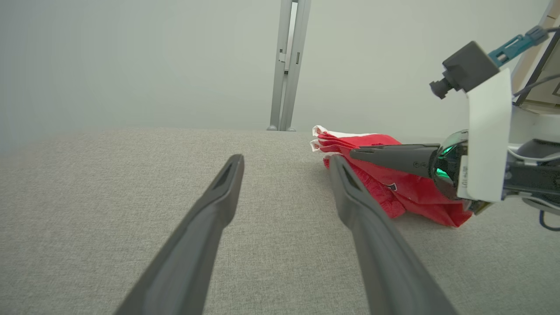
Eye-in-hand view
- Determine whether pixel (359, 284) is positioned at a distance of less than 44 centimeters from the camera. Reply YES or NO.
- YES.
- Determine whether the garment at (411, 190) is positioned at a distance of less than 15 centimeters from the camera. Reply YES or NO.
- NO.
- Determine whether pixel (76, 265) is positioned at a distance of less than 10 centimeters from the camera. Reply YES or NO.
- NO.
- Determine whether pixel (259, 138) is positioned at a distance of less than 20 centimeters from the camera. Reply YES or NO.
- NO.
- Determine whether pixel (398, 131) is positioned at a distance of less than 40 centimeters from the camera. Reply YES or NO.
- NO.
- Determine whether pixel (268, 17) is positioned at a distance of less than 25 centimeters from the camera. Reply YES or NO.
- NO.
